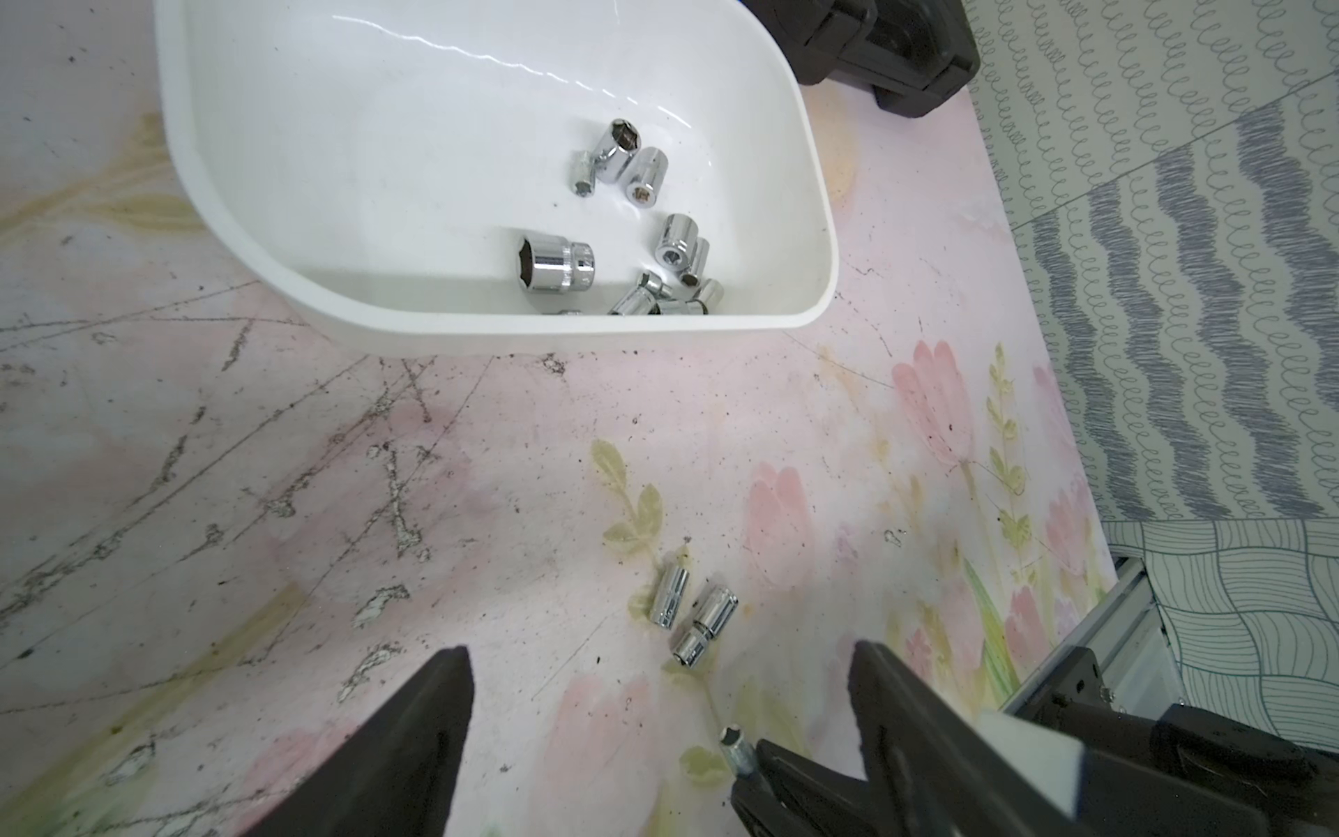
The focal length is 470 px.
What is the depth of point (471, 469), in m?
0.19
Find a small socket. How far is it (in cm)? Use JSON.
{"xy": [676, 245], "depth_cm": 24.9}
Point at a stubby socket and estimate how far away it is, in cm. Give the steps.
Location: (555, 259)
Edges: (519, 261), (594, 265)
Size in pixels = √((594 - 519)² + (265 - 261)²) = 75 px
Physical size ≈ 3.4 cm
Depth = focal length × physical size / size in pixels = 470 × 3.4 / 75 = 21.3 cm
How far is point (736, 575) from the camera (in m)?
0.25
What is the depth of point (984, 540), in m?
0.38
